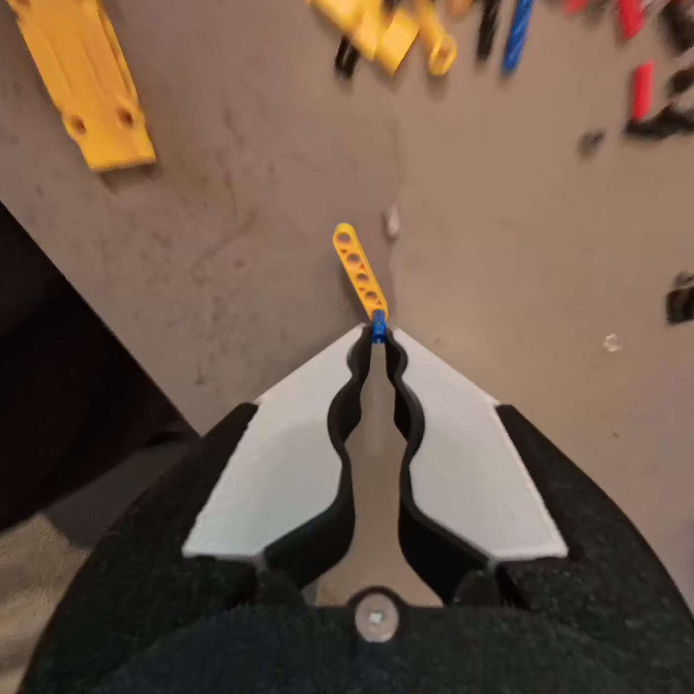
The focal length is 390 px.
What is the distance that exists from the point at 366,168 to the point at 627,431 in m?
0.193

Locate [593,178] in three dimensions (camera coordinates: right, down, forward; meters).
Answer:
(0.099, -0.066, 0.149)

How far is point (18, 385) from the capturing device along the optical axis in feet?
0.639

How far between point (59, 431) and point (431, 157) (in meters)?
0.228

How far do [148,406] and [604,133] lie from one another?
276 mm

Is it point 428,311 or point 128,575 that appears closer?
point 128,575

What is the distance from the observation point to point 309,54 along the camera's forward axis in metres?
0.138

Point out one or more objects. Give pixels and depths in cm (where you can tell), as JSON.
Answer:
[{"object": "blue pin", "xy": [377, 324]}, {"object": "grey table", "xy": [500, 254], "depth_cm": 16.3}]

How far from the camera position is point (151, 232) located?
0.545ft

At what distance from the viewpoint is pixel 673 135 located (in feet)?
0.461

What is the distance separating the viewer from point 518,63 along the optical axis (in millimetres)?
135

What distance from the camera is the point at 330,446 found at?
8.3 centimetres

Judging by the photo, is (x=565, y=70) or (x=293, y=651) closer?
(x=293, y=651)

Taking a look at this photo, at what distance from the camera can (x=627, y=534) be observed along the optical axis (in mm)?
60

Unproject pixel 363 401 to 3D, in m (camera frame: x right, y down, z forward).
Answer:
(0.011, 0.028, 0.197)

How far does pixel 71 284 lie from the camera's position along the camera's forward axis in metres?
0.177

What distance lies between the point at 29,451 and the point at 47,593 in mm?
1704
